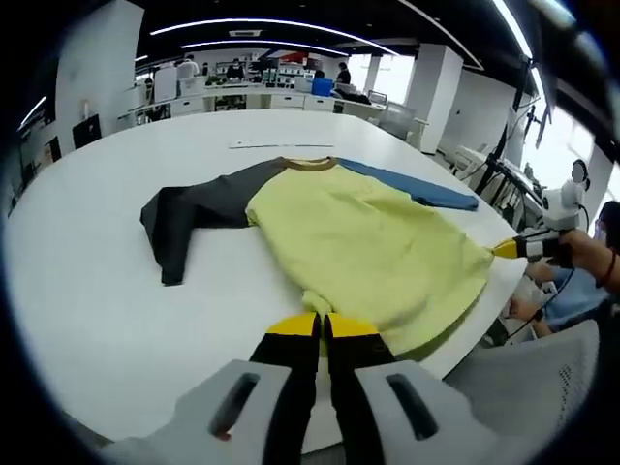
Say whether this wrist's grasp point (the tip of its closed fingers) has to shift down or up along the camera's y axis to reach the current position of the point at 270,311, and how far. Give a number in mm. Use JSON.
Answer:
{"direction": "down", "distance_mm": 28}

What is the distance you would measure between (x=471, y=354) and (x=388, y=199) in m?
0.27

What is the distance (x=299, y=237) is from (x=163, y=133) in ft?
2.43

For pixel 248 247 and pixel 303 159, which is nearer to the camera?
pixel 248 247

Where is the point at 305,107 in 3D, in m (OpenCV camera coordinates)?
(-0.162, -1.456, 2.144)

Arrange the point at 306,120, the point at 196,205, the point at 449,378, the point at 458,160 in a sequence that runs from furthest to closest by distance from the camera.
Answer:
the point at 458,160 > the point at 306,120 > the point at 196,205 > the point at 449,378

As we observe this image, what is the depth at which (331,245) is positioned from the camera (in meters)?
0.24

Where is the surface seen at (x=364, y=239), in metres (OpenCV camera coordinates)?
(0.058, 0.014, 0.257)

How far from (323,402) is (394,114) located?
3081 mm

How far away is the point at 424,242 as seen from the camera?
27.0 centimetres

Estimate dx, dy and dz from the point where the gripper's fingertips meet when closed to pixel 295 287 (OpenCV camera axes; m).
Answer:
(-0.022, 0.010, 0.082)

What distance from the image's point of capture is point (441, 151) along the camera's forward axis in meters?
4.07

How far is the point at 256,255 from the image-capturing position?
0.23 m

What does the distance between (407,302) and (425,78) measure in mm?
4665

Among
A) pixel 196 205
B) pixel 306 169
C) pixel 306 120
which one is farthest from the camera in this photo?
pixel 306 120

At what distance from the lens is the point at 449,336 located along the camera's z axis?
0.18 metres

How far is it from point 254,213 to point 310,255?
10.7 centimetres

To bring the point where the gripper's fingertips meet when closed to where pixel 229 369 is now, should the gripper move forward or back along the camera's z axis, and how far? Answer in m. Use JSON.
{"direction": "back", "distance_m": 0.067}

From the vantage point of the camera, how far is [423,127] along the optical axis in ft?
10.24

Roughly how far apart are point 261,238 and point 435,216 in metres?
0.26

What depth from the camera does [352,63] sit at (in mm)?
4890

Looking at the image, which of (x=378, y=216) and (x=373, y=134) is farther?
(x=373, y=134)

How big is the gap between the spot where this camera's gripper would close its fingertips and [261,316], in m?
0.08

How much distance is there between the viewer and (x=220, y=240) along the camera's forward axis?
237 mm

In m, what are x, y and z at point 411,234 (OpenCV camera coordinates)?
(0.136, 0.009, 0.282)

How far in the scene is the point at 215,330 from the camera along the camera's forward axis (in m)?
0.15

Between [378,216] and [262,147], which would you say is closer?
[378,216]
